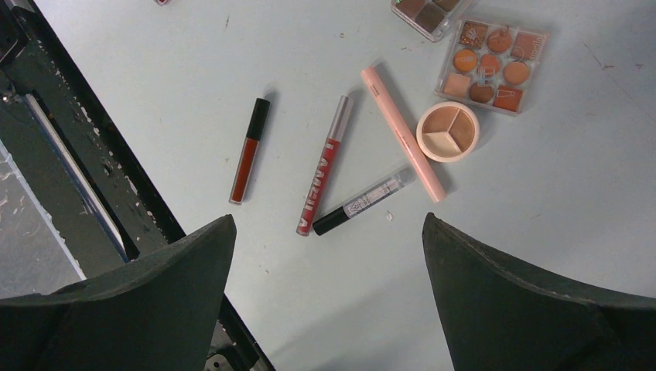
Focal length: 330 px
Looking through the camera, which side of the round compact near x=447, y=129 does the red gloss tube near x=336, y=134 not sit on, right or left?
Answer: right
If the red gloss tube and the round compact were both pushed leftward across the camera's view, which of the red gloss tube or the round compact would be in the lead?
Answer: the red gloss tube
